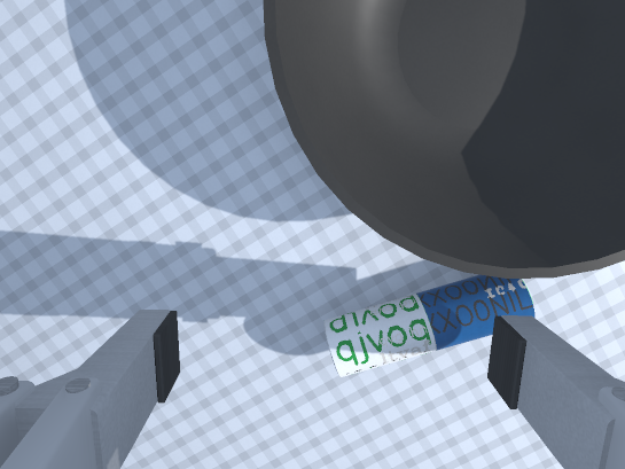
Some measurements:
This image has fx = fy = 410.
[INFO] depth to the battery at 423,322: 14.1 cm
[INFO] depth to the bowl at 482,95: 13.9 cm
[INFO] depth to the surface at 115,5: 13.5 cm
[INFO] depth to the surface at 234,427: 17.3 cm
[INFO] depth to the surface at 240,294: 16.0 cm
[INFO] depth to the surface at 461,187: 13.7 cm
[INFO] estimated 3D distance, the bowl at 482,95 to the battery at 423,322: 8.0 cm
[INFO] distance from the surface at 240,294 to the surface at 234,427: 5.9 cm
